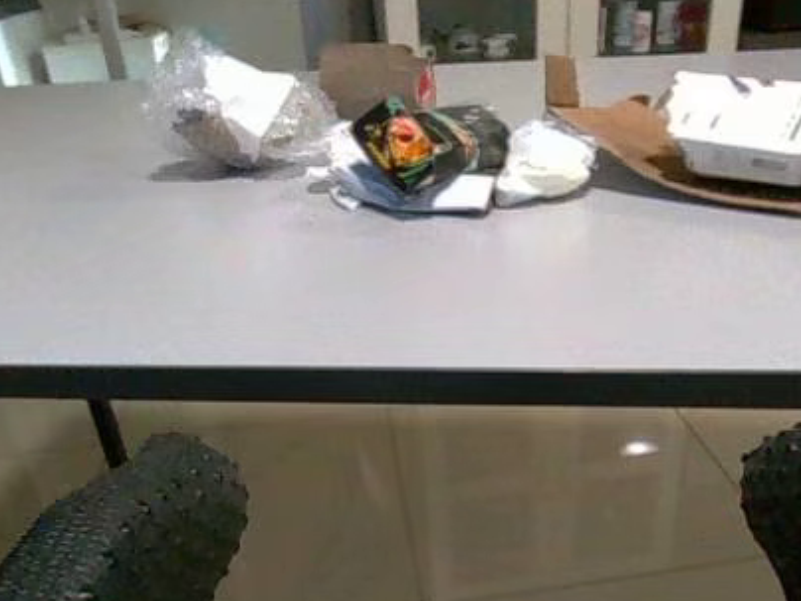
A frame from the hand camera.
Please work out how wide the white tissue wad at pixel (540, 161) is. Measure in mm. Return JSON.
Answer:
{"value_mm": 45}
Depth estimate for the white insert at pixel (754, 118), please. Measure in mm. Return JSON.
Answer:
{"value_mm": 411}
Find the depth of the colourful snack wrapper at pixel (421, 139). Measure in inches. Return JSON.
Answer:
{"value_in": 16.1}
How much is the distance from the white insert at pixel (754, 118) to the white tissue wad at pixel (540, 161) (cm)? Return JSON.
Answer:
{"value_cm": 11.1}
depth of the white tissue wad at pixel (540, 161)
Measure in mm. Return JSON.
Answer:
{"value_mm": 430}
